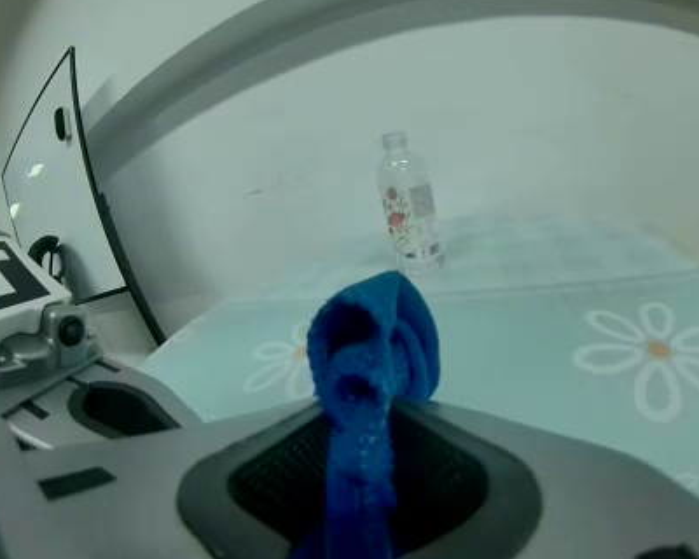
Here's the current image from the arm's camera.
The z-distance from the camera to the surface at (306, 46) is 0.613 m.
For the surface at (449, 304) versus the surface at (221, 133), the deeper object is the surface at (221, 133).
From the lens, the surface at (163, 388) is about 0.152 m away.
